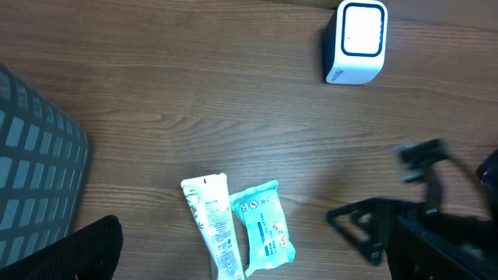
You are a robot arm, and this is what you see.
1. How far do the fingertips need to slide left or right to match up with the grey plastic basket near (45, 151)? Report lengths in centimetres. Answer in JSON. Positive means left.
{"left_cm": 21.8}
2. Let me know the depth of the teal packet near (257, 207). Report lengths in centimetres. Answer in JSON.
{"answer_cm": 38.8}
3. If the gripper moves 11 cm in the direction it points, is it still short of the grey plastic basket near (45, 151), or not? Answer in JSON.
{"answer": true}
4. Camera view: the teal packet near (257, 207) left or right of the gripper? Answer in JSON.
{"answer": "right"}
